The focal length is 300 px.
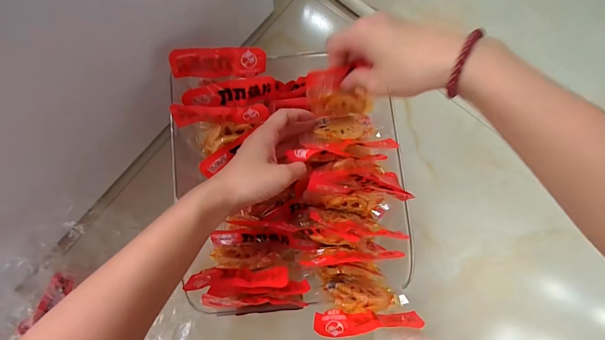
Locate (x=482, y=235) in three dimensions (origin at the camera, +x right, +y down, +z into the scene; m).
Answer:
(0.272, 0.099, 0.461)

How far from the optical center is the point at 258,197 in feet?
0.895

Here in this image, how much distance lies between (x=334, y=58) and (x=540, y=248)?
1.294ft

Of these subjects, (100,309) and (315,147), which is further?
(315,147)

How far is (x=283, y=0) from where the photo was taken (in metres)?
0.509

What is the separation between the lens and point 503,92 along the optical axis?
0.206m

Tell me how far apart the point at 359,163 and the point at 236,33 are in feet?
1.000

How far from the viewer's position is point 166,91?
426 mm

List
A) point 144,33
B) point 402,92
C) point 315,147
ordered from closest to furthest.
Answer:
point 402,92 → point 315,147 → point 144,33

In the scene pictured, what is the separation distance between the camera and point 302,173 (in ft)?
0.999

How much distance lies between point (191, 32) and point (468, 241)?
1.696ft

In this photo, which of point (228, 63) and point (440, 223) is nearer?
point (228, 63)

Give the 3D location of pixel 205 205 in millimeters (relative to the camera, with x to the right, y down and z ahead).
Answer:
(-79, 29, 249)

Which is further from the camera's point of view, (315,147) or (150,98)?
(150,98)

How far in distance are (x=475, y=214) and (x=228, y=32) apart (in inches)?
18.65

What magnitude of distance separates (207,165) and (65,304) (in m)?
0.186

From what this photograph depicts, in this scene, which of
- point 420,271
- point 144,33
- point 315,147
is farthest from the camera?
point 420,271

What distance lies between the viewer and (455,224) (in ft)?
1.553

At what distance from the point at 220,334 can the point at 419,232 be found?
334 millimetres

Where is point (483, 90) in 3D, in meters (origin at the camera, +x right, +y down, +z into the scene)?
(0.125, -0.055, 0.210)

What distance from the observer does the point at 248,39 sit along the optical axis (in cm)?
49.7

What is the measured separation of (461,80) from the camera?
8.46 inches

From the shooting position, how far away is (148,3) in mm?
387
